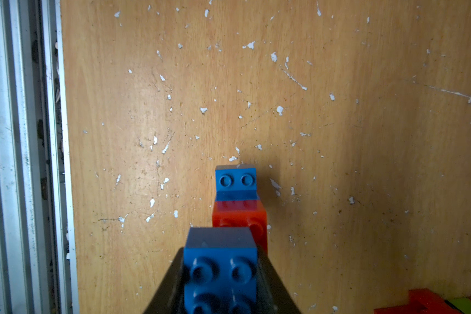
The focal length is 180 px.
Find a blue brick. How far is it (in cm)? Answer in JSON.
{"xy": [220, 249], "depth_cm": 7.5}
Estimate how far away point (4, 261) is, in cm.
22.9
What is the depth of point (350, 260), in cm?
20.1
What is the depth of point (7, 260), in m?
0.23
